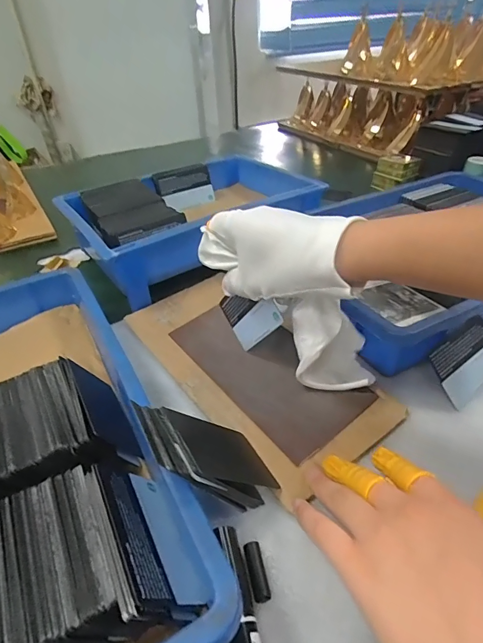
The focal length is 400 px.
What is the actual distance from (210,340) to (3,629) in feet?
0.864

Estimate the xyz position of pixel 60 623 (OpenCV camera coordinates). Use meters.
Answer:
(-0.081, 0.135, 0.180)

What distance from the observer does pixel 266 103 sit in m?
1.871

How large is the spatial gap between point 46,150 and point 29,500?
1635mm

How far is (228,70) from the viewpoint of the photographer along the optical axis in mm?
1687

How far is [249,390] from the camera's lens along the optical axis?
1.153 feet

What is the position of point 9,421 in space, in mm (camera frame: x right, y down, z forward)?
(-156, 67, 271)

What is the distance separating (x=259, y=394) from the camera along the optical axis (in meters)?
0.346

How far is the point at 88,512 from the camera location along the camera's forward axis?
8.66 inches

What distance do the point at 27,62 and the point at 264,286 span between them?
158.4 cm

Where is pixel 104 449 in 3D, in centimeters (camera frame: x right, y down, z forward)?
(-9.0, 8.5, 26.5)

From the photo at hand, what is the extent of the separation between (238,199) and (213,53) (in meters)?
1.322

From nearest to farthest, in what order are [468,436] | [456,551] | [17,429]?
[456,551]
[17,429]
[468,436]

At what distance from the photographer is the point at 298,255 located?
10.43 inches

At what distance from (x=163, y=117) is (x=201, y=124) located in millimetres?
136

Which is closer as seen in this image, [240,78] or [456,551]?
[456,551]

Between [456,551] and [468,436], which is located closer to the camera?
[456,551]

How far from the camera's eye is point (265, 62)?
1.793m

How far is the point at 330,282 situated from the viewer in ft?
0.876

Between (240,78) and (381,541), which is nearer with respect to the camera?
(381,541)

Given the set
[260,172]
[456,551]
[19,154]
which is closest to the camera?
[456,551]

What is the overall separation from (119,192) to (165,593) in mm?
465

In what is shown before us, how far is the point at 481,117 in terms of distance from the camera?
27.70 inches
